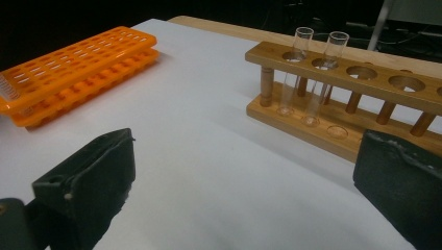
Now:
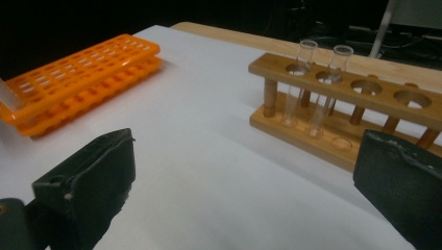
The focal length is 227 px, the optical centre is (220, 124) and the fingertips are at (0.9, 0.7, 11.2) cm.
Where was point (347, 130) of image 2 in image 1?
[343, 119]
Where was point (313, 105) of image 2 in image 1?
[309, 95]
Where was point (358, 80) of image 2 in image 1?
[353, 66]
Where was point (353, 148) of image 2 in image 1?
[349, 135]
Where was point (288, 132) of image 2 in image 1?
[284, 121]
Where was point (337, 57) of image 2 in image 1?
[333, 45]
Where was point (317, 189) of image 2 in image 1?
[313, 176]
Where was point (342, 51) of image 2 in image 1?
[338, 37]
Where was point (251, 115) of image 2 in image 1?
[248, 104]
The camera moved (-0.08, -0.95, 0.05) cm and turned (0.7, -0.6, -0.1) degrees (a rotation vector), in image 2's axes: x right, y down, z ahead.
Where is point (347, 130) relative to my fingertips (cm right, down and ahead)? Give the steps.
Match in image 1: (343, 119)
Lens distortion: small
With the camera's turn undone = (343, 119) rotated by (-0.7, 0.6, 0.1) degrees = (346, 122)
Shift in y = 122 − 130 = -8 px, too small to triangulate
Depth ≈ 24.3 cm
Right of the camera = (x − centre x) × depth ÷ focal length = (347 − 220) × 24.3 ÷ 227 = 13.6 cm
Down from the camera = (y − centre y) × depth ÷ focal length = (130 − 124) × 24.3 ÷ 227 = 0.6 cm
Offset = (right, down, depth) − fingertips = (13.6, 0.6, 24.3) − (0.9, 0.7, 11.2) = (12.7, -0.1, 13.1) cm
Would the fingertips close on that exact spot? no
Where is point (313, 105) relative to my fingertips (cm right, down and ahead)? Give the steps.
Match in image 1: (309, 95)
Lens distortion: small
With the camera's turn undone = (309, 95) rotated by (-0.7, 0.6, 0.1) degrees = (312, 98)
Shift in y = 98 − 105 = -7 px, too small to triangulate
Depth ≈ 28.0 cm
Right of the camera = (x − centre x) × depth ÷ focal length = (313 − 220) × 28.0 ÷ 227 = 11.5 cm
Down from the camera = (y − centre y) × depth ÷ focal length = (105 − 124) × 28.0 ÷ 227 = -2.3 cm
Offset = (right, down, depth) − fingertips = (11.5, -2.3, 28.0) − (0.9, 0.7, 11.2) = (10.6, -3.0, 16.8) cm
Would the fingertips close on that exact spot? no
